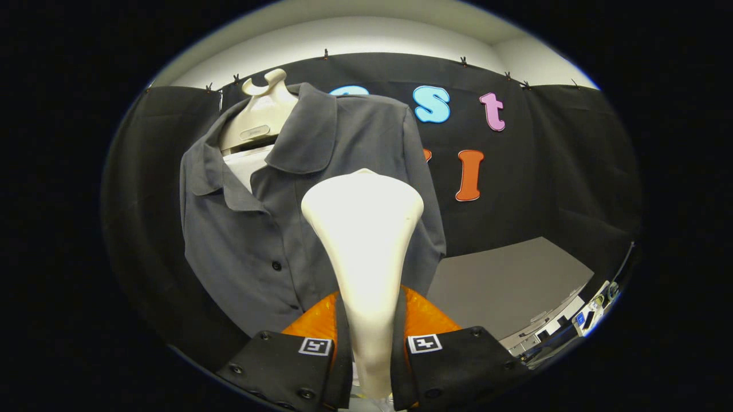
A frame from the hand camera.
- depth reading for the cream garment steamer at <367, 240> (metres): 0.113
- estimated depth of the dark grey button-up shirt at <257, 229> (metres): 0.189
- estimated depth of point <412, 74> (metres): 0.702
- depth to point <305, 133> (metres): 0.170
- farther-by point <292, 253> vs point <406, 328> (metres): 0.117
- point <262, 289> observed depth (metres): 0.200
